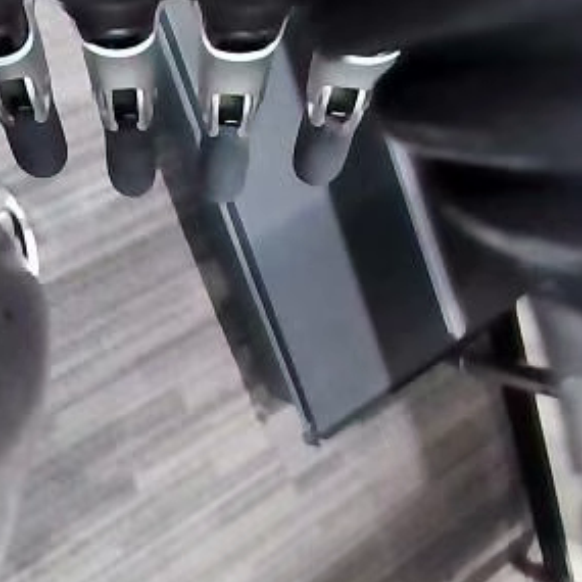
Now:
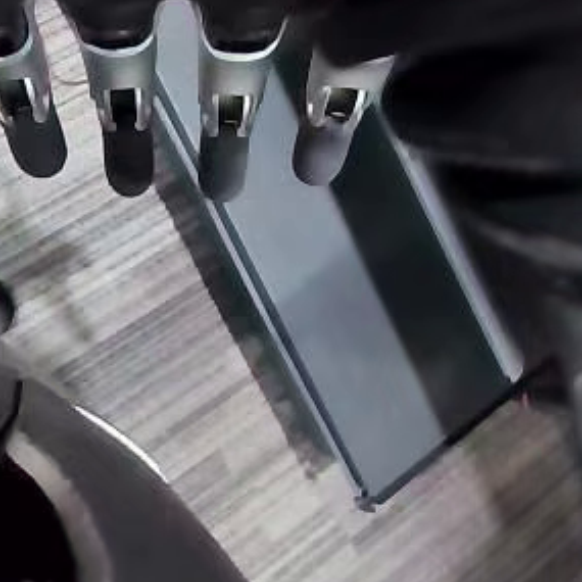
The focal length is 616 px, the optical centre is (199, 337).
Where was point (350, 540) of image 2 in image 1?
[291, 480]
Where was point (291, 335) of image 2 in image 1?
[260, 276]
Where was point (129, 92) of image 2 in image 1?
on the gripper
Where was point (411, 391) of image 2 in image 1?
[364, 340]
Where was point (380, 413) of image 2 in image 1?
[334, 358]
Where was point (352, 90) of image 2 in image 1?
on the gripper
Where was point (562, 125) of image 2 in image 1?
on the gripper
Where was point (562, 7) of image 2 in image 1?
on the gripper
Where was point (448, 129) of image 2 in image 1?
on the gripper
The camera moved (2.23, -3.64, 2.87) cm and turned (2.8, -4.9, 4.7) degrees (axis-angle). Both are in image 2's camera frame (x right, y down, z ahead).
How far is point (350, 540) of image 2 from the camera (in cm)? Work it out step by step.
Match in image 1: (291, 480)
Lens distortion: small
Without the rotation = (291, 480) rotated by (-2.8, 4.9, -4.7) degrees = (360, 504)
Disparity in y = 504 - 540 = -36 px
Pixels from centre = 504 - 337 = 167 px
Depth = (focal length · move down - pixels from centre · move ahead) / disparity = (616 · (-3.64) - 167 · 2.87) / (-36) = (-2242.24 - 479.29) / (-36) = -2721.53 / (-36) = 75.6 cm
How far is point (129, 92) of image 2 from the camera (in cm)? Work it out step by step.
Match in image 1: it moves with the camera, so can't triangulate
Estimated depth ≈ 13.9 cm
